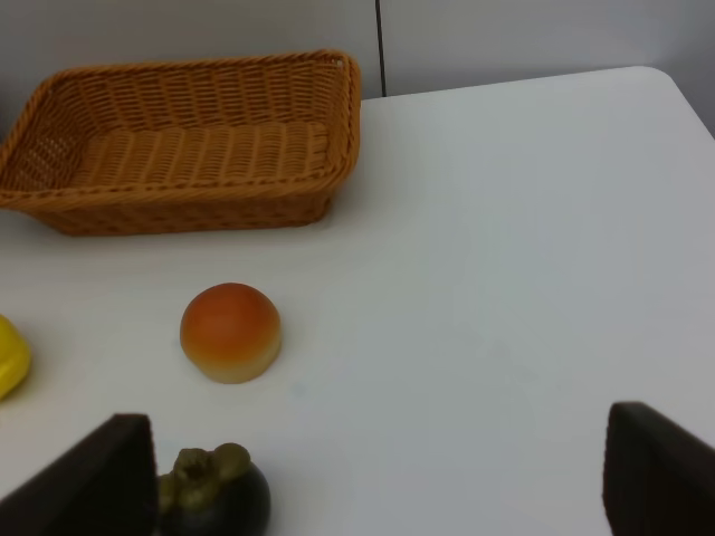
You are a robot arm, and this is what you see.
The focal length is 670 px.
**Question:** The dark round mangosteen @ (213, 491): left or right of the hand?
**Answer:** Left, no doubt.

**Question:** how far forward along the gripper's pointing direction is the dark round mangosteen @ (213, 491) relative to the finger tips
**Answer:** The dark round mangosteen @ (213, 491) is 177 millimeters ahead.

